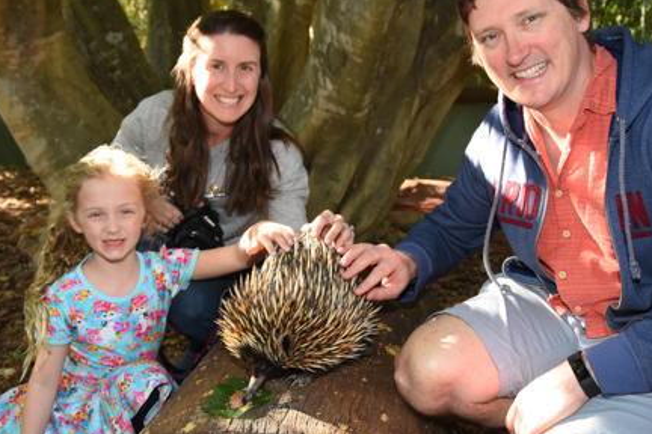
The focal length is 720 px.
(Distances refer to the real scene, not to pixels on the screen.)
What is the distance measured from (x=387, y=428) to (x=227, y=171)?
1561 mm

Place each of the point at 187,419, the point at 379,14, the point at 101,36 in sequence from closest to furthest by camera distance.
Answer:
1. the point at 187,419
2. the point at 379,14
3. the point at 101,36

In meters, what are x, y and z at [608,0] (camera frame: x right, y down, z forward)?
(5.36, -4.10, 14.02)

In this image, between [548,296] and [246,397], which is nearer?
[246,397]

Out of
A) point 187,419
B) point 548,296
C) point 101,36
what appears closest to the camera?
point 187,419

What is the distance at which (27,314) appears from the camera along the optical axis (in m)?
2.69

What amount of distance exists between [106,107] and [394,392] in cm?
278

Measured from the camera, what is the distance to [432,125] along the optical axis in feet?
15.9

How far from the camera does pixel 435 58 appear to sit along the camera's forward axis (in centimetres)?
429

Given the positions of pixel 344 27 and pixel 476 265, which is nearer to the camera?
pixel 344 27

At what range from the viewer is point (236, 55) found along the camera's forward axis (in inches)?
124

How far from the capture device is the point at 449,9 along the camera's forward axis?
13.9 ft

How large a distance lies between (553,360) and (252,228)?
1.23 m

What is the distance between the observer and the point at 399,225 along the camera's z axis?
6118 millimetres

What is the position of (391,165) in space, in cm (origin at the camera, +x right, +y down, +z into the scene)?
(41, -33, 459)

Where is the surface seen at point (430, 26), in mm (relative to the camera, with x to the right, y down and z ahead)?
(607, -1107, 4255)

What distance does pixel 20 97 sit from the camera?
407 centimetres

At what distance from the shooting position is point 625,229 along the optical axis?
2312 mm

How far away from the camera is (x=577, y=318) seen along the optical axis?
2.65 metres

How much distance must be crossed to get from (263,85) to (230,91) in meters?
0.23

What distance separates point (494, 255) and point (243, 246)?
3091 mm

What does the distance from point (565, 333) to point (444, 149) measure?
6.28m

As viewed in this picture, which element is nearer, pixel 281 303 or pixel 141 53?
pixel 281 303
